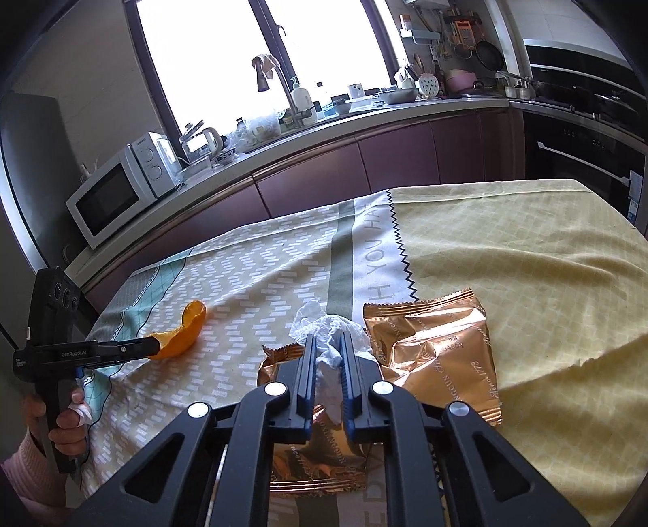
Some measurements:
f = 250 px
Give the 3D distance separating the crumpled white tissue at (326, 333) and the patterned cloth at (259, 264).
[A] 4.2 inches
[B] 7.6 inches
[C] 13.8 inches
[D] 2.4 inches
B
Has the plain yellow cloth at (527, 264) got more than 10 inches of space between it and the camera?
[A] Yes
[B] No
B
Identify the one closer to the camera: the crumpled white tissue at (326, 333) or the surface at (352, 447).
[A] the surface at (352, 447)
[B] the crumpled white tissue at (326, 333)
A
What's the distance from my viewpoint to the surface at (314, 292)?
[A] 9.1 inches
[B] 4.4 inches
A
